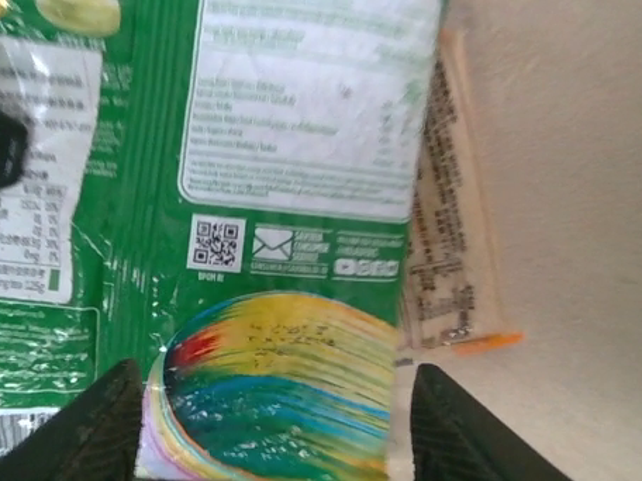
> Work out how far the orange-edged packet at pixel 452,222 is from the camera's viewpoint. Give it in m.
0.154 meters
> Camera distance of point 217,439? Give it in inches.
5.0 inches
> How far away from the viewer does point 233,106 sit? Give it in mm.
127 millimeters
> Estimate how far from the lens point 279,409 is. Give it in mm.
125 millimeters
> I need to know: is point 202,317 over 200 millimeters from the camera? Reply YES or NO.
NO
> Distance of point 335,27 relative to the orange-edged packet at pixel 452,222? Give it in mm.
61 millimeters
